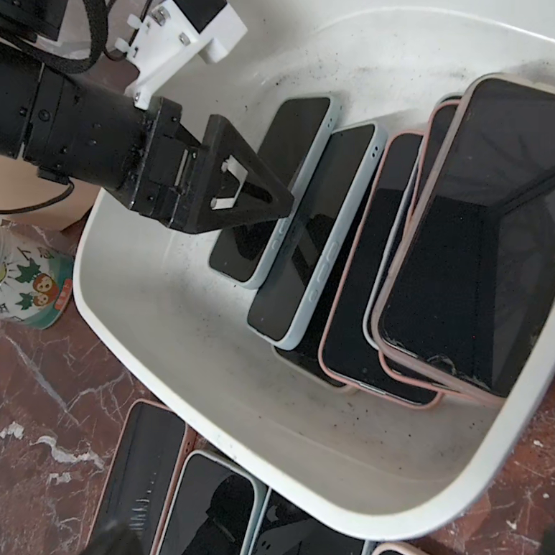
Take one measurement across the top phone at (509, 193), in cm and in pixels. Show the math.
Real span ≈ 15.4 cm
Edges: (432, 378), (553, 89)
Span in pixels = √((553 − 432)² + (378 − 89)²) = 313 px
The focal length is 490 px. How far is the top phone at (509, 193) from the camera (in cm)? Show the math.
Distance = focal length × real span / span in pixels = 490 × 15.4 / 313 = 24.1 cm
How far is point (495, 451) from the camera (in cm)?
17.3
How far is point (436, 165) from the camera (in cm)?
25.8
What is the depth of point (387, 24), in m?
0.35
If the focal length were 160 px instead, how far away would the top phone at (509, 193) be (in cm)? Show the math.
Distance = focal length × real span / span in pixels = 160 × 15.4 / 313 = 7.9 cm
